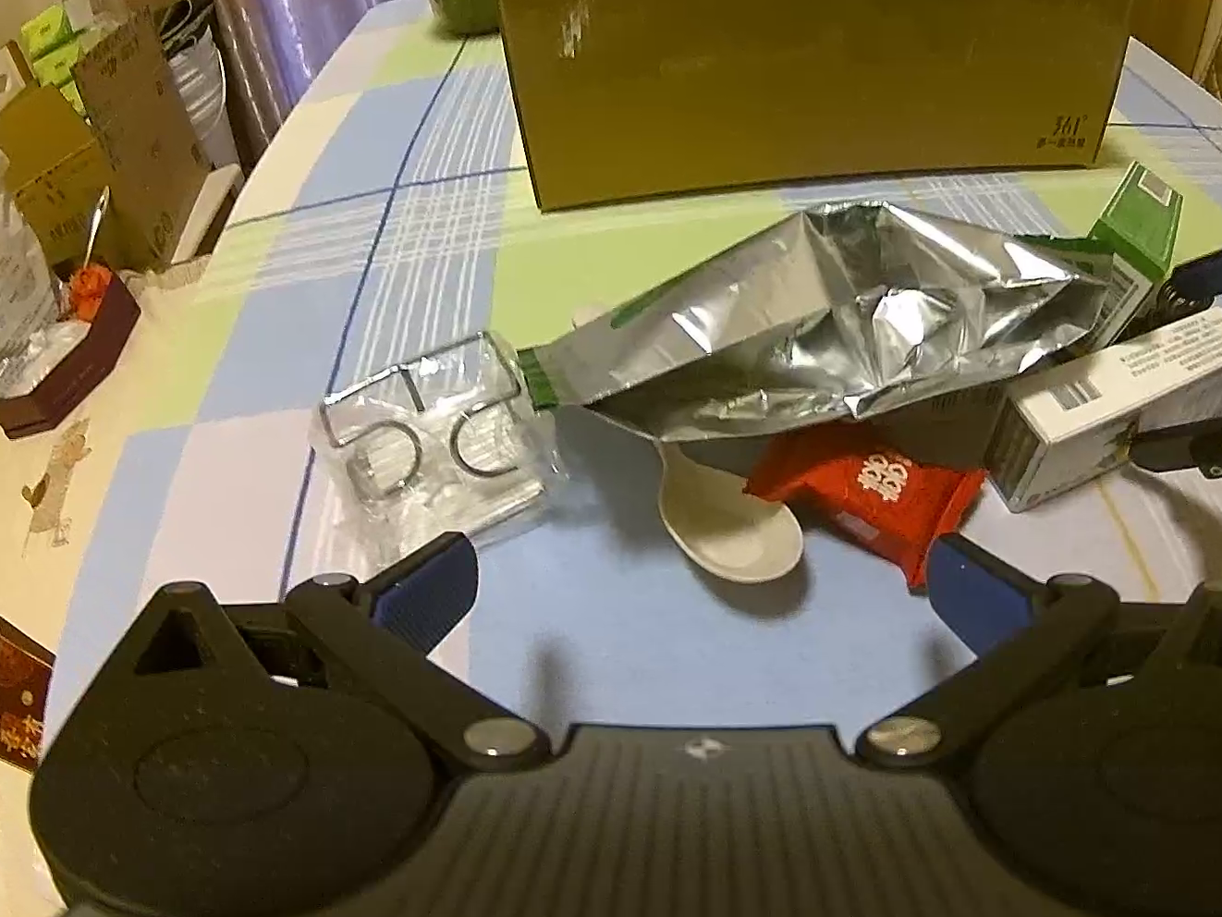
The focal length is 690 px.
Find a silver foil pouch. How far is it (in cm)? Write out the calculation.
Location: (837, 331)
Endpoints: (801, 213), (858, 419)
Span in pixels = √((858 − 801)² + (419 − 213)²) = 214 px
Real span ≈ 6.3 cm
Depth = focal length × real span ÷ span in pixels = 690 × 6.3 ÷ 214 = 20.3 cm
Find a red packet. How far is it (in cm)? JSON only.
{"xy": [864, 495], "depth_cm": 19.4}
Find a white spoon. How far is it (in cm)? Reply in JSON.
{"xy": [731, 531], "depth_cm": 19.7}
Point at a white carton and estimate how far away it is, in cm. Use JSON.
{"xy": [1121, 402], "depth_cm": 19.4}
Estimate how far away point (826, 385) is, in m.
0.194
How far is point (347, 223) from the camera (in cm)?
35.2
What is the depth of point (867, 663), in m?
0.181
